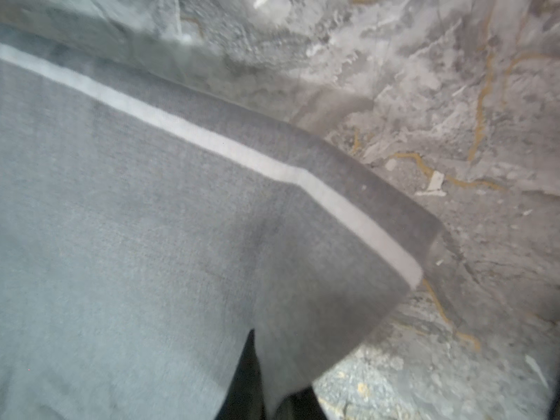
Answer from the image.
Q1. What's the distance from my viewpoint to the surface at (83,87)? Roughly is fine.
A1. Roughly 10 centimetres.

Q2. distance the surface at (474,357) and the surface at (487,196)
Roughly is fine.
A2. Roughly 7 centimetres.

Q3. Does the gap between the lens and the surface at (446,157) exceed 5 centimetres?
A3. Yep.

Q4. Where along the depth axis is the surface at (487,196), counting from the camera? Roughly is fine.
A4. Roughly 10 centimetres.

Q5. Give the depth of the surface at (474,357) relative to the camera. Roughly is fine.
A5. Roughly 11 centimetres.

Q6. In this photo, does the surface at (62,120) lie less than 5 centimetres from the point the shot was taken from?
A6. Nope.

